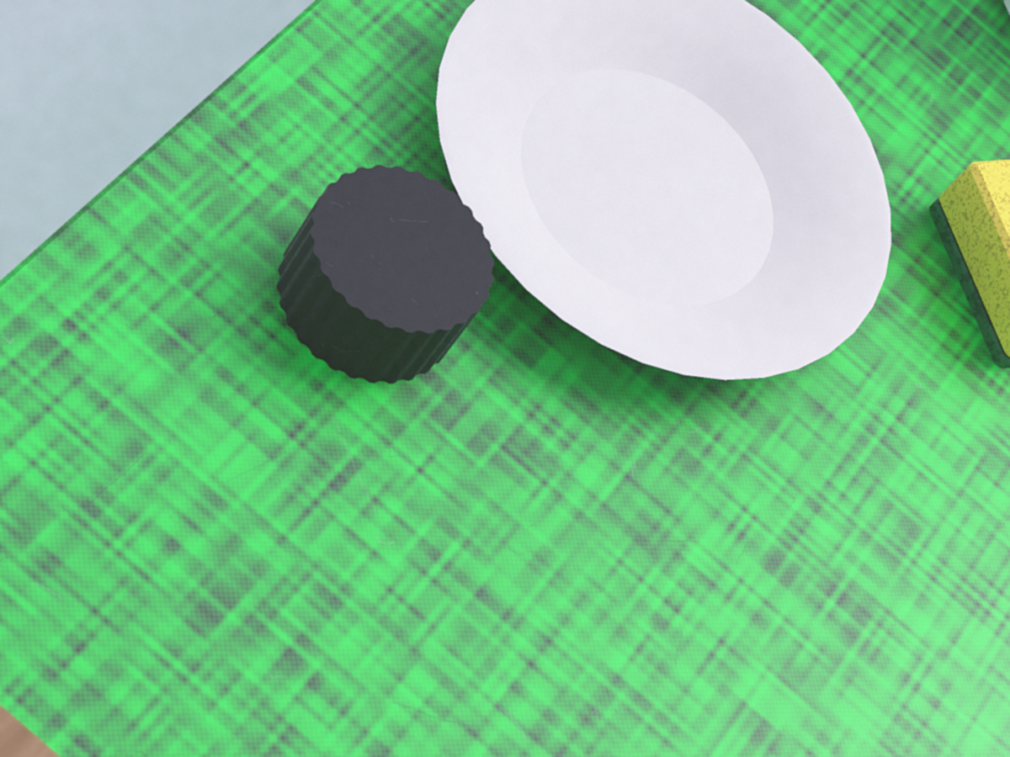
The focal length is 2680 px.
Judging by depth only, is pixel [544, 102] nearer to the viewer than pixel [7, 2]? Answer yes or no. Answer: Yes.
please estimate depth for the cap located at [385, 274]
Use a full sentence. Answer: The cap located at [385, 274] is at a depth of 78.5 cm.
Need the camera-distance difference: the plate located at [667, 177] minus pixel [113, 584]. Use a full sentence. Answer: The difference in camera distance, the plate located at [667, 177] minus pixel [113, 584], is 14.9 cm.
Tell me how far into the scene pixel [702, 362] sits, measured from the camera. Use a full sentence. Answer: The picture puts pixel [702, 362] at a depth of 83.3 cm.
Along the viewing direction, how far away is pixel [506, 229]? Use a full sentence. Answer: Seen from the camera, pixel [506, 229] lies at a depth of 83.2 cm.
How distant is the cap located at [385, 274] from the plate located at [667, 177]? Use a full sentence. Answer: As the crow flies, the plate located at [667, 177] to the cap located at [385, 274] is 13.8 cm.
